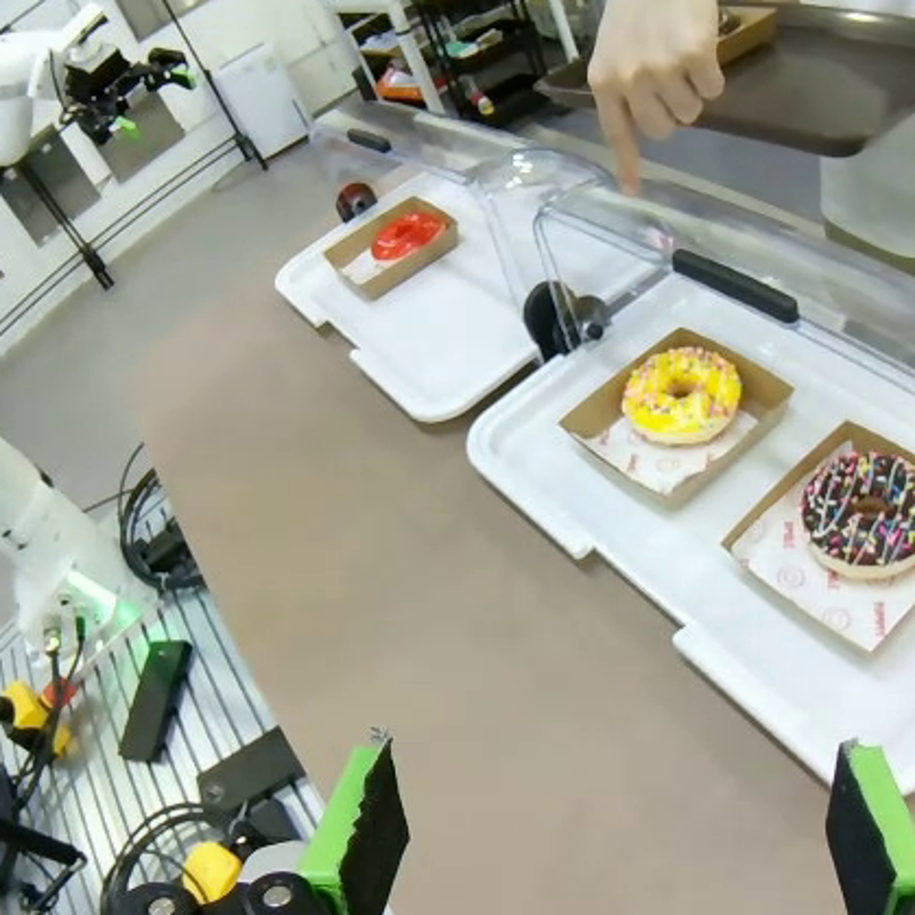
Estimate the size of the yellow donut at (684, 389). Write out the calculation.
Actual span ≈ 9.2 cm
Opposite edges: (623, 396), (739, 396)
Apparent span = 739 - 623 = 116 px
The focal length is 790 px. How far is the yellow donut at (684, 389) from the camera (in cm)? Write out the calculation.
Depth = focal length · actual span / apparent span = 790 · 9.2 / 116 = 62.7 cm
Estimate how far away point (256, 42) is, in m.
3.33
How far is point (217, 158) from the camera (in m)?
3.62
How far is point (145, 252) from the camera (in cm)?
345.0
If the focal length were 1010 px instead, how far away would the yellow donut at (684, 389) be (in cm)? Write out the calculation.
Depth = focal length · actual span / apparent span = 1010 · 9.2 / 116 = 80.1 cm
